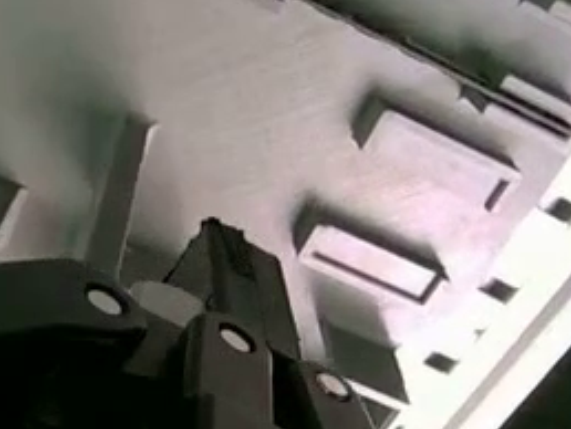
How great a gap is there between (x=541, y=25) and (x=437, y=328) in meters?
0.121

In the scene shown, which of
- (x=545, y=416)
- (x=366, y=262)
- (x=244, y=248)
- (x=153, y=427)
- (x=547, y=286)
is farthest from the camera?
(x=545, y=416)

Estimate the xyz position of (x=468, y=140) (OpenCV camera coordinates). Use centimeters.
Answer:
(6.4, -2.5, 32.9)

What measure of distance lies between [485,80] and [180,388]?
22.3cm

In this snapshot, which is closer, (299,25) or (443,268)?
(299,25)

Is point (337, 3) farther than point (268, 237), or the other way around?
point (268, 237)

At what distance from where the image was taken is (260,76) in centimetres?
31.6

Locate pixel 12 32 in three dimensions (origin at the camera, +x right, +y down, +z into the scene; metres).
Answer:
(-0.095, -0.063, 0.304)

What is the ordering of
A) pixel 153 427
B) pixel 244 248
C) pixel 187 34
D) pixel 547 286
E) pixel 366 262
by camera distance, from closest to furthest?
pixel 153 427 < pixel 244 248 < pixel 187 34 < pixel 366 262 < pixel 547 286

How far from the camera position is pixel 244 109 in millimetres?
320

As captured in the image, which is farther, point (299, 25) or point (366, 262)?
point (366, 262)

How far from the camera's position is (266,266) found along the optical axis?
164 mm

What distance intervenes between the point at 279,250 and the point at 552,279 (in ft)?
0.366

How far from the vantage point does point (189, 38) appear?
0.309m

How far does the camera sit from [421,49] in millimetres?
308

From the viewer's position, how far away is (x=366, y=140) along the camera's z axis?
319mm

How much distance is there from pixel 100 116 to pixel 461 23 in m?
0.128

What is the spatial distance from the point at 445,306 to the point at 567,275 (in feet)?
0.165

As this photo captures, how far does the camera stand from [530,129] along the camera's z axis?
1.014ft

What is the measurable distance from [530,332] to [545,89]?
10.6cm

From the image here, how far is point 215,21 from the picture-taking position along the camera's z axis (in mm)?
308

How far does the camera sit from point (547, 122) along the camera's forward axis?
1.012ft

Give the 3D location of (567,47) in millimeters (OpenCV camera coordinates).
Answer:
(94, -55, 323)
